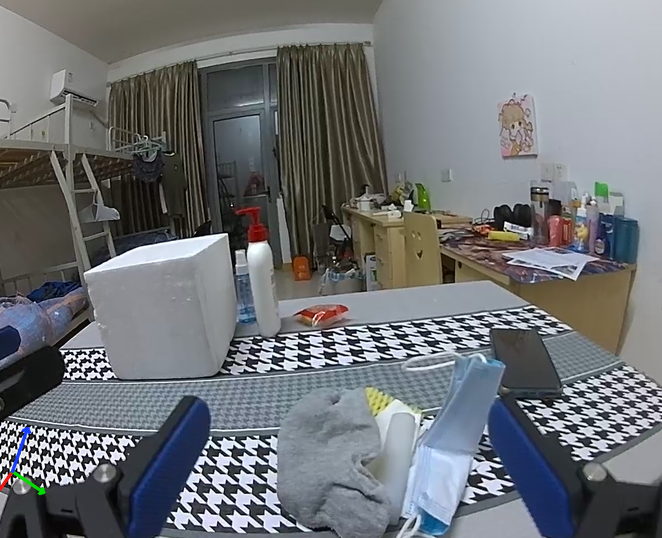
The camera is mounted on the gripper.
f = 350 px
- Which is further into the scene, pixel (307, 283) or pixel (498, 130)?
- Pixel (307, 283).
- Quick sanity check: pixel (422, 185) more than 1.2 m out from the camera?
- Yes.
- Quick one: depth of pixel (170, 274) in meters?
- 0.38 m.
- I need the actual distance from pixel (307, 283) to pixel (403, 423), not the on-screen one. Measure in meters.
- 3.21 m.
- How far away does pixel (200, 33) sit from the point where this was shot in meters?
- 3.23 m.
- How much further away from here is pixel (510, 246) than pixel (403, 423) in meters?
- 0.81 m.
